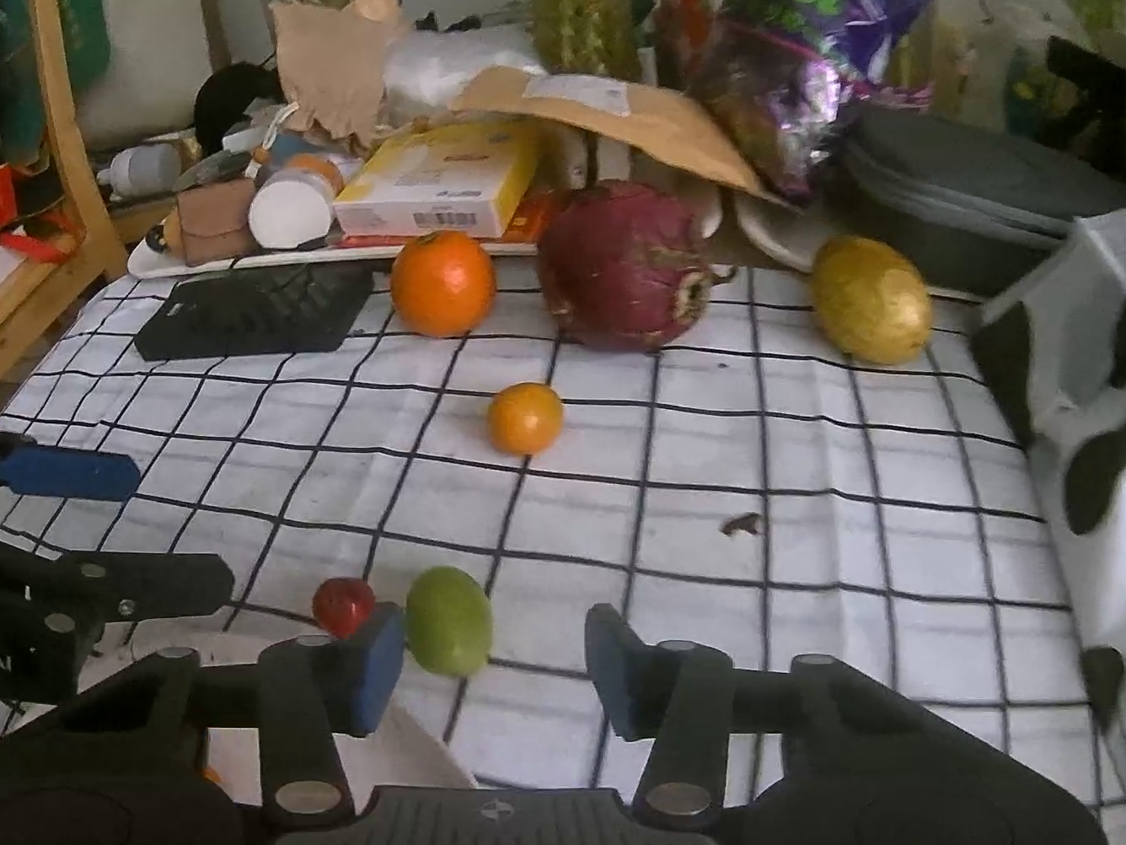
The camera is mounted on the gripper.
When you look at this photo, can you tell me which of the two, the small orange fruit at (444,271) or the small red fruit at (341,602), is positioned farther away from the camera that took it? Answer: The small orange fruit
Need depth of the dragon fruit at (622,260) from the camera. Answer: About 0.233 metres
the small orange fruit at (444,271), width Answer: About 0.049 metres
